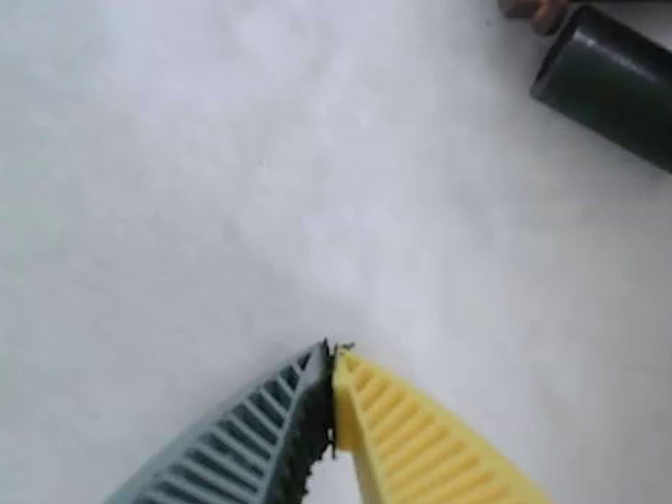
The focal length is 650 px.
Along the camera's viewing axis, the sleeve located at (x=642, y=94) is 11.1 centimeters out.
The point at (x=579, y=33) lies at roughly 11.0 centimeters from the camera.
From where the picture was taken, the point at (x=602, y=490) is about 13.4 centimeters away.
